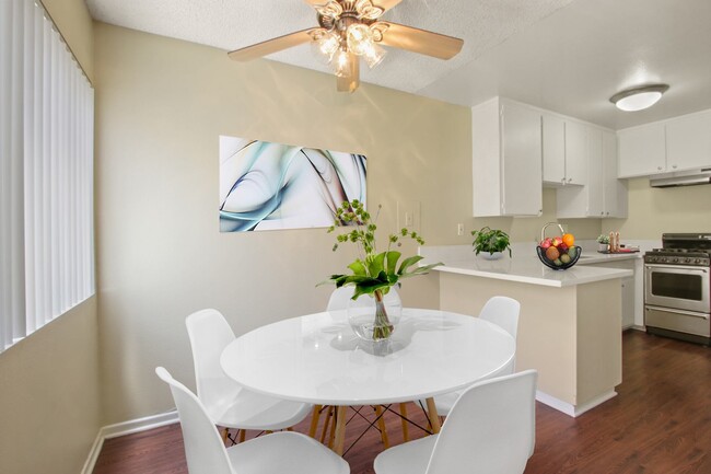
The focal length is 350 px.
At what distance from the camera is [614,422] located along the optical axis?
6.90ft

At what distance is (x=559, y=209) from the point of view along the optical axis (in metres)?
4.14

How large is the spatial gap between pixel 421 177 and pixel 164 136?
1996mm

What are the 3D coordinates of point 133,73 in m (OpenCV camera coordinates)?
(-1.28, -0.94, 2.04)

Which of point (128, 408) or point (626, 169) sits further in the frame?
point (626, 169)

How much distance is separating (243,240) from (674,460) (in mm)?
2627

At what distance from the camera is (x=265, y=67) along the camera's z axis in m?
2.43

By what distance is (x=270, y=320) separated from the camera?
2.45m

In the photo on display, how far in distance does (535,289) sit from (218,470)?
2.20 meters

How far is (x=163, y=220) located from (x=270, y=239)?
660 millimetres

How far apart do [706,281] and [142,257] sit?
15.8 feet

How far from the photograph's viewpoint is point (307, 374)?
1.05 m

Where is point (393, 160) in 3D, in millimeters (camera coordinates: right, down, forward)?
(317, -643, 2969)

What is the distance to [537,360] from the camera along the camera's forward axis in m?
2.41

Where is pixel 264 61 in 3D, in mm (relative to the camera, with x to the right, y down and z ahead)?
(-625, -1198, 2422)

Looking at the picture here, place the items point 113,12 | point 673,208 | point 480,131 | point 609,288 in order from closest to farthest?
point 113,12, point 609,288, point 480,131, point 673,208

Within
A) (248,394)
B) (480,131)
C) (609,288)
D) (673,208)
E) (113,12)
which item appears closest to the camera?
(248,394)

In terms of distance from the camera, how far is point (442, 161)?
3240mm

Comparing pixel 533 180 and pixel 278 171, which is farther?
pixel 533 180

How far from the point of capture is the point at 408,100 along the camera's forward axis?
10.0 ft

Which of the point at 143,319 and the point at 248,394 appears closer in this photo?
the point at 248,394

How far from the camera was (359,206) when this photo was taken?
132 centimetres

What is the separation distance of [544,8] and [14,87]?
2.33 metres
